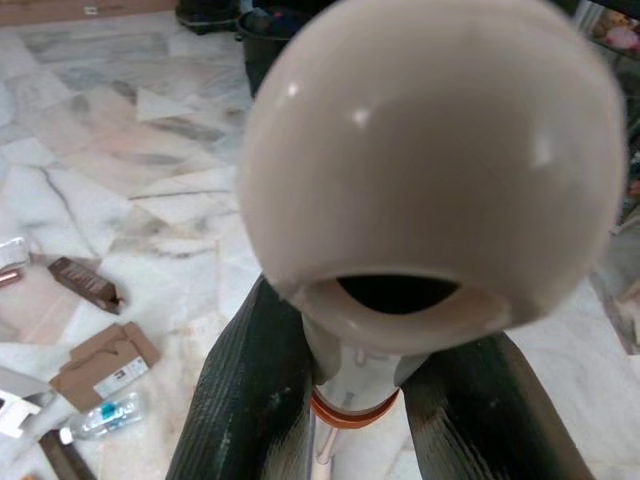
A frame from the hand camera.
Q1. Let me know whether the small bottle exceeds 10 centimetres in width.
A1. no

